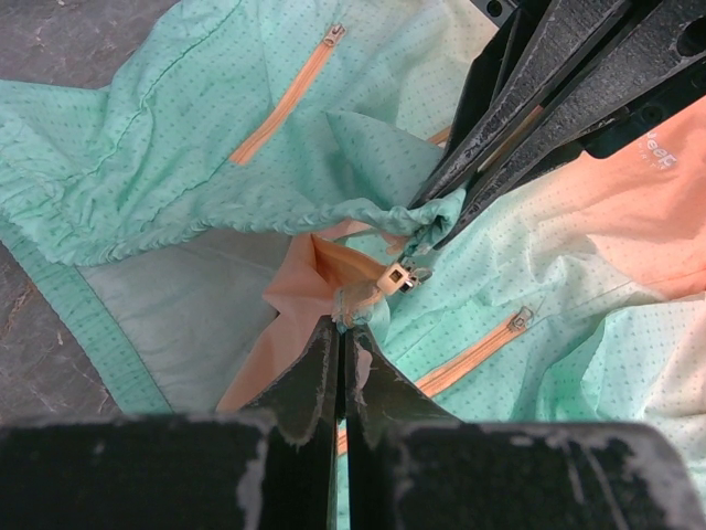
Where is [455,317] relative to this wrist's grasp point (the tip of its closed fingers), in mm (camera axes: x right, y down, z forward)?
(66, 13, 147)

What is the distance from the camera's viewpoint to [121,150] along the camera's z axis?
0.244 m

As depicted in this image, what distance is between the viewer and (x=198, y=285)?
26.2 centimetres

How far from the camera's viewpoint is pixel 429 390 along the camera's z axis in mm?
276

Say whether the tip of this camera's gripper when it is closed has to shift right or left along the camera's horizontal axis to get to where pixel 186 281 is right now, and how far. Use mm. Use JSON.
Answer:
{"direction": "left", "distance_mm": 88}

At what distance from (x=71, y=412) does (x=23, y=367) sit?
0.112ft

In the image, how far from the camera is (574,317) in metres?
0.310

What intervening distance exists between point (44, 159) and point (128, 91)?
2.51 inches

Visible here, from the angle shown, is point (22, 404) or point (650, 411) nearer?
point (22, 404)

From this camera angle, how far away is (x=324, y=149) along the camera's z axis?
28.2 cm

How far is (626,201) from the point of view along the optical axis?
0.360 meters

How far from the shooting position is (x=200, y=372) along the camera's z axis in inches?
10.11

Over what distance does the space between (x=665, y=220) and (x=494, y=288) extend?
0.532 feet

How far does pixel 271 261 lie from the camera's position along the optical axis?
28.1 centimetres

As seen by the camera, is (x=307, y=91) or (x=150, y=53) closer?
(x=150, y=53)

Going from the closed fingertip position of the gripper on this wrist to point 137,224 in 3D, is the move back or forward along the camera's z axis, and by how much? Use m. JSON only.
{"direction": "forward", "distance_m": 0.087}

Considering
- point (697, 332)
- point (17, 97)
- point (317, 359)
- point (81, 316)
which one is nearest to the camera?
point (317, 359)

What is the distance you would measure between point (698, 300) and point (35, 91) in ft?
1.304

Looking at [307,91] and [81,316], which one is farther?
[307,91]

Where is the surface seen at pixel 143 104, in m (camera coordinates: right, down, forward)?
(-0.113, -0.087, 0.255)

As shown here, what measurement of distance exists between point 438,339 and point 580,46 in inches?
7.85

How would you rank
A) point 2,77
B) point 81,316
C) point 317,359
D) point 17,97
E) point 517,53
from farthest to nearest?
point 2,77
point 81,316
point 17,97
point 517,53
point 317,359

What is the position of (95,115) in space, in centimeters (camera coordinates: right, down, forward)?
(-13.5, -7.8, 24.7)

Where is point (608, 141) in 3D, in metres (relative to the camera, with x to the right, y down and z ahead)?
(0.090, -0.044, 0.169)

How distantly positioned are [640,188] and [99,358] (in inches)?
15.37

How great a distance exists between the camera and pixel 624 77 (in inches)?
4.66

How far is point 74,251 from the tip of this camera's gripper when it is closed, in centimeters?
14.3
